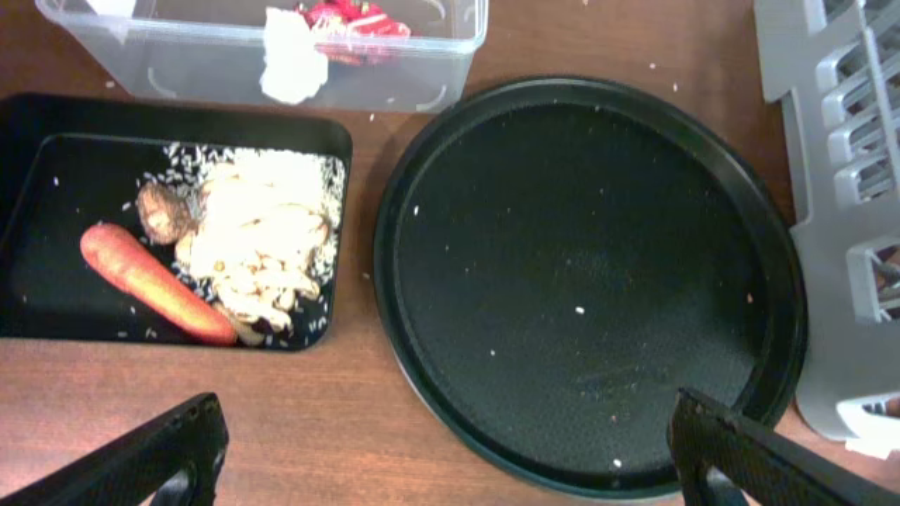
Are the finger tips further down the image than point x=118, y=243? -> Yes.
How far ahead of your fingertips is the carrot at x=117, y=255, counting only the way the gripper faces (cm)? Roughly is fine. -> 21cm in the pointing direction.
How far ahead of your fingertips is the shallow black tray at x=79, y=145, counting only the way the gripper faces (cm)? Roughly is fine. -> 31cm in the pointing direction.
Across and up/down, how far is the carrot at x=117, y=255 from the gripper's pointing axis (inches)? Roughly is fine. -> It's 9in to the left and 3in down.
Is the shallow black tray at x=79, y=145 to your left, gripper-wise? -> yes
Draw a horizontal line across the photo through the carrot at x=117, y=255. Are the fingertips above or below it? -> In the photo, the fingertips are below the carrot at x=117, y=255.
